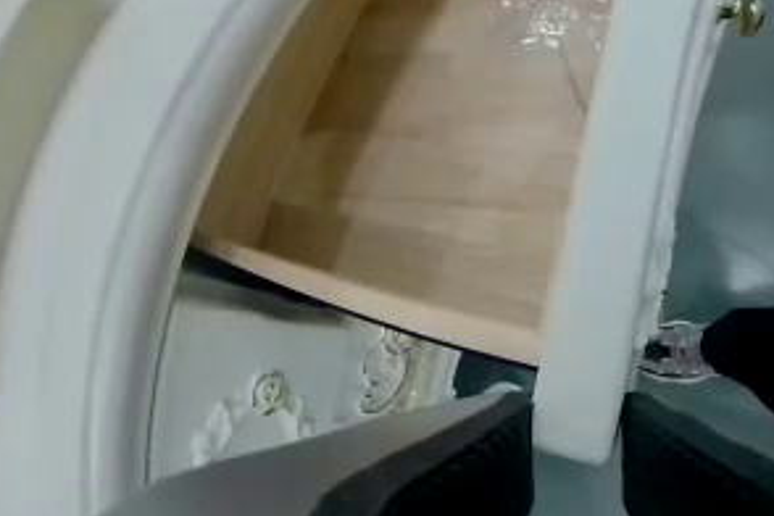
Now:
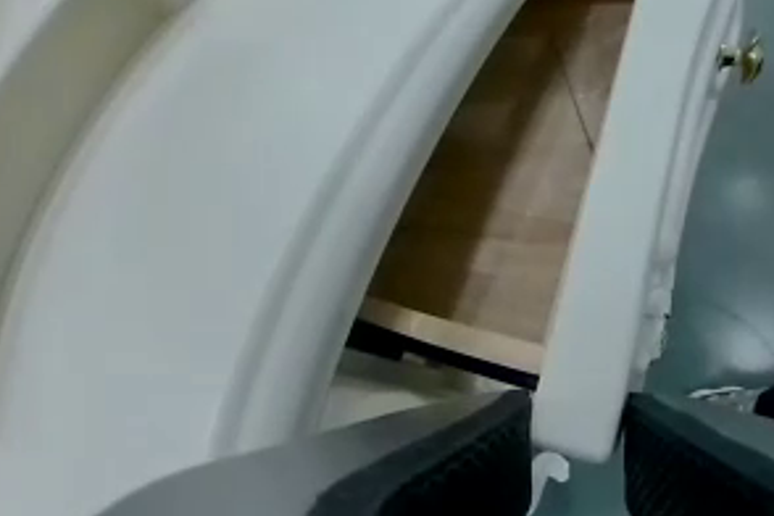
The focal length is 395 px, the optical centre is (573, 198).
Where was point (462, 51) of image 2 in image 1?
[244, 49]
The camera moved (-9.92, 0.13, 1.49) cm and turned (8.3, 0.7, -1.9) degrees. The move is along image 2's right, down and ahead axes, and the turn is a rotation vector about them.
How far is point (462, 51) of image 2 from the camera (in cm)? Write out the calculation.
Match in image 1: (244, 49)
Lens distortion: too large to triangulate
Depth by eye ≈ 12.2 cm
